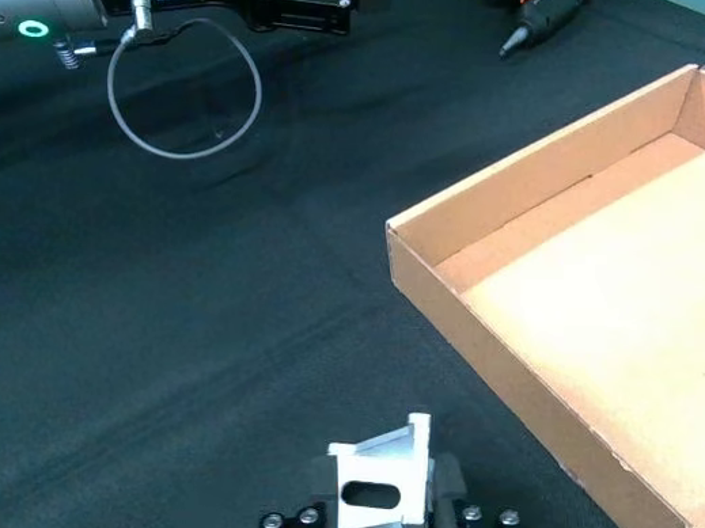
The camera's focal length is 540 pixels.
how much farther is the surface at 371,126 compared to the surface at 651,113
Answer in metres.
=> 0.060
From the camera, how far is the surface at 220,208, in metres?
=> 0.315
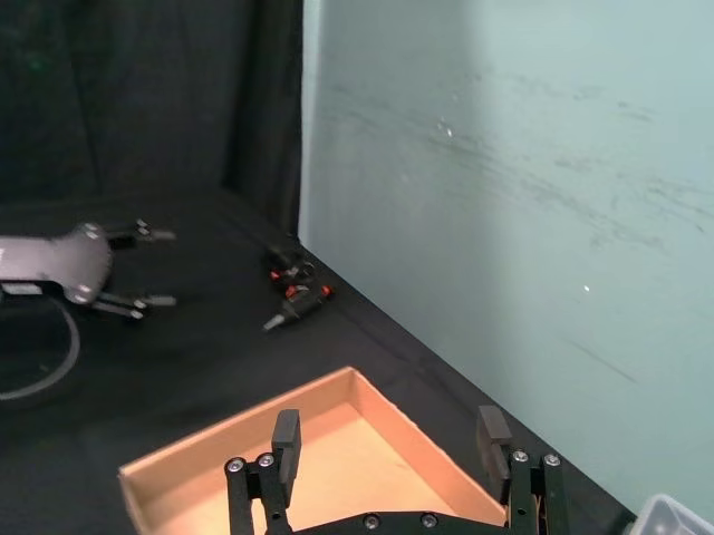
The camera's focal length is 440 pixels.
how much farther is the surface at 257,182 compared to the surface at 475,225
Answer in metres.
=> 0.275
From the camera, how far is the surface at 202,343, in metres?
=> 0.466
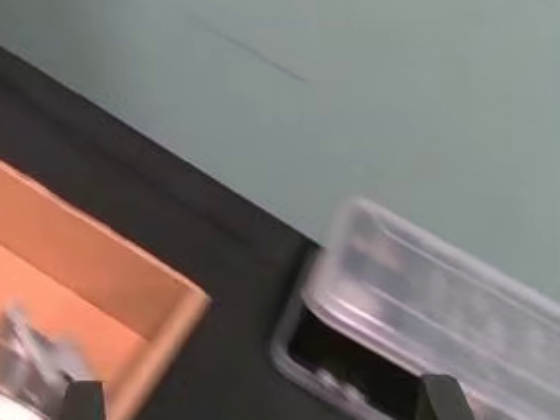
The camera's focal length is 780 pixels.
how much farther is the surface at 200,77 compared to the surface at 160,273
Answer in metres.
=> 0.407
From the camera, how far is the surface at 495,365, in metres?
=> 0.357
